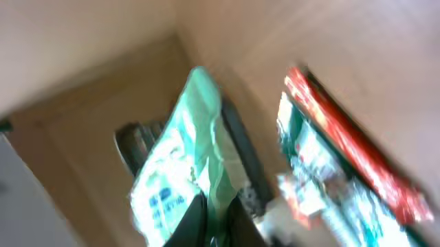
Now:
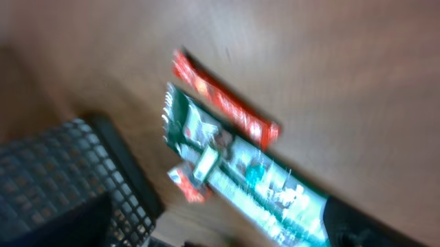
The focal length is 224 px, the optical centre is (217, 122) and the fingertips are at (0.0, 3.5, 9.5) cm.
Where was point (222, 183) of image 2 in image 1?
[335, 222]
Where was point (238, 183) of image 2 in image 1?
[354, 231]
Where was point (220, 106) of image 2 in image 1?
[338, 141]
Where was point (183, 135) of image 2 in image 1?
[294, 148]
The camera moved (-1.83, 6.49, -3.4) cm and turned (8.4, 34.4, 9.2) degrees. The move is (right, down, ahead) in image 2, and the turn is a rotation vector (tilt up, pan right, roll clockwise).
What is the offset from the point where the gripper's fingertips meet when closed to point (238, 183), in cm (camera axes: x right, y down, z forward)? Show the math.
In image 1: (354, 231)
Lens distortion: small
Corrected for the turn = (354, 231) rotated by (-8.4, -34.4, -9.2) degrees = (225, 241)
Shift in y = 241 - 183 = 58 px
Pixels from centre = 241 - 122 = 119 px
Depth = (focal length · move down - pixels from centre · move ahead) / shift = (224 · 6.49 - 119 · (-3.4)) / 58 = (1453.76 - (-404.6)) / 58 = 1858.36 / 58 = 32.0 cm
Right of the camera = (x - centre x) · depth / focal length = (238 - 217) · 32.0 / 224 = 3.0 cm
Down from the camera = (y - centre y) · depth / focal length = (183 - 122) · 32.0 / 224 = 8.7 cm
Offset = (right, down, depth) - fingertips = (3.0, 8.7, 32.0) - (0.0, 3.5, 9.5) = (3.0, 5.2, 22.5) cm
Between the fingers? no
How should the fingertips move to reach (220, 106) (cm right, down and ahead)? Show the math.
In image 1: (338, 141)
Lens distortion: small
Corrected for the turn = (338, 141) rotated by (-8.4, -34.4, -9.2) degrees = (198, 164)
Shift in y = 164 - 106 = 58 px
Pixels from centre = 164 - 122 = 42 px
Depth = (focal length · move down - pixels from centre · move ahead) / shift = (224 · 6.49 - 42 · (-3.4)) / 58 = (1453.76 - (-142.8)) / 58 = 1596.56 / 58 = 27.5 cm
Right of the camera = (x - centre x) · depth / focal length = (220 - 217) · 27.5 / 224 = 0.4 cm
Down from the camera = (y - centre y) · depth / focal length = (106 - 122) · 27.5 / 224 = -2.0 cm
Offset = (right, down, depth) - fingertips = (0.4, -2.0, 27.5) - (0.0, 3.5, 9.5) = (0.4, -5.5, 18.0) cm
Between the fingers? no
